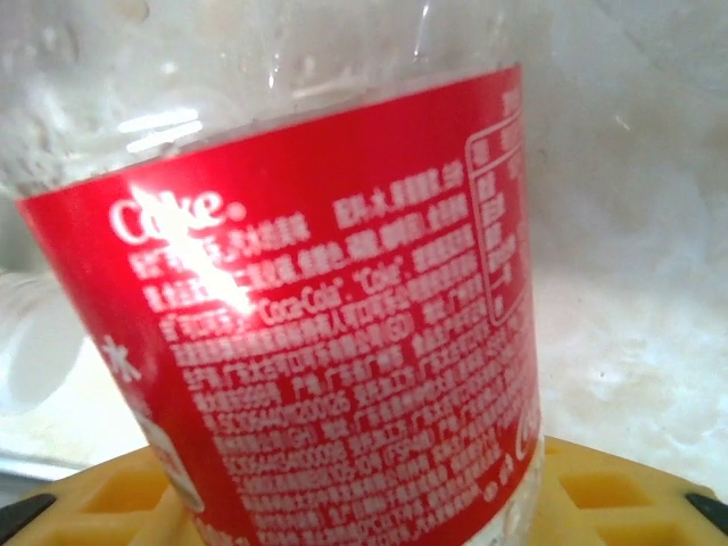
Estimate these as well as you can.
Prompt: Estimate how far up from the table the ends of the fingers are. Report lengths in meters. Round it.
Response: 0.07

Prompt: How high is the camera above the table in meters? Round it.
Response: 0.15

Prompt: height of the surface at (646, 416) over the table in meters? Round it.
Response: 0.00

